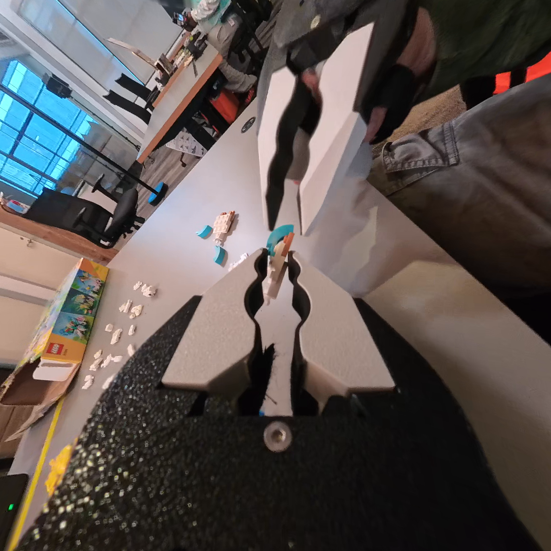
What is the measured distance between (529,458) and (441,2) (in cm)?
24.4

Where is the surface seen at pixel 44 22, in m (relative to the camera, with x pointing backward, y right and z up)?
(-4.432, -4.421, 4.844)

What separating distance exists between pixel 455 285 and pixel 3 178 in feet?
21.844

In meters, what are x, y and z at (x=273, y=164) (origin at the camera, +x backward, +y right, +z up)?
(-0.147, -0.001, 0.071)

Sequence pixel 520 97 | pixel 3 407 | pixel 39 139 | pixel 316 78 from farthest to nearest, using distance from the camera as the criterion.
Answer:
1. pixel 39 139
2. pixel 3 407
3. pixel 520 97
4. pixel 316 78

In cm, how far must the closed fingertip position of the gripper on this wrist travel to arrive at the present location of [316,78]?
11.9

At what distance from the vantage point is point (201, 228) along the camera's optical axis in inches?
13.71

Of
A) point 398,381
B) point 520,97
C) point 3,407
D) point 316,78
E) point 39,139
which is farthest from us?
point 39,139

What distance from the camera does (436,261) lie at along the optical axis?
0.131m

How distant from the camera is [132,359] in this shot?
0.070 metres

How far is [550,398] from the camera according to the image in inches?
3.43

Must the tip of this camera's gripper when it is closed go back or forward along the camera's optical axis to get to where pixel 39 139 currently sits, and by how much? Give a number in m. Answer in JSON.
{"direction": "forward", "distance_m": 4.229}

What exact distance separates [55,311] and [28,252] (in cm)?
485.9

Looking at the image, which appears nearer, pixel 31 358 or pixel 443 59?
pixel 443 59

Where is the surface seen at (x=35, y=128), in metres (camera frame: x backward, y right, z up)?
(-4.319, -4.486, 2.737)

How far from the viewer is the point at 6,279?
10.722 feet

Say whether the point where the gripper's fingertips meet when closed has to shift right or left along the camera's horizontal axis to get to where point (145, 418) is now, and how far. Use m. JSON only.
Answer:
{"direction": "left", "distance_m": 0.032}

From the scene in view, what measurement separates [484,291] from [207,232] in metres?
0.299

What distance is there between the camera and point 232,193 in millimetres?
333

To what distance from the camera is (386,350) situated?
0.073m

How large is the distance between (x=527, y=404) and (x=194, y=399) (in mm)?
124

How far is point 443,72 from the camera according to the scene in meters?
0.170

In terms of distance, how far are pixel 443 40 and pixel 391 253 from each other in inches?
5.83

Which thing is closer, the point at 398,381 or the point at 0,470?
the point at 398,381

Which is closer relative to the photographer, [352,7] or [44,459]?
[352,7]

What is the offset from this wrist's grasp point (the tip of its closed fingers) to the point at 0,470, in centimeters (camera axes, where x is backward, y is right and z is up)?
(-109.3, -148.3, -106.5)

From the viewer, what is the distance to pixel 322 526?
0.127 ft
